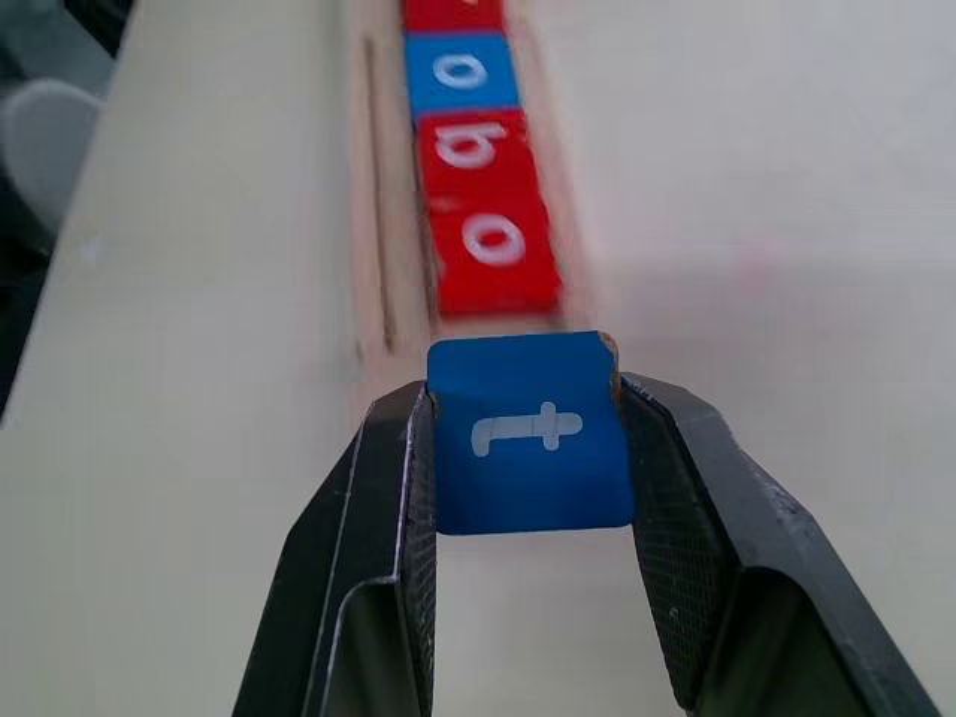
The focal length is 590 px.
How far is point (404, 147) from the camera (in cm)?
16.4
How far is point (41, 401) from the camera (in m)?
0.140
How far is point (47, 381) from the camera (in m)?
0.142
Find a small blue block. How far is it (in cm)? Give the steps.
Pixel: (529, 433)
Edges: (524, 337), (536, 529)
Apparent size = √((536 - 524)² + (529 - 337)²) = 192 px
Physical size ≈ 3.2 cm
Depth = focal length · physical size / apparent size = 590 · 3.2 / 192 = 9.8 cm
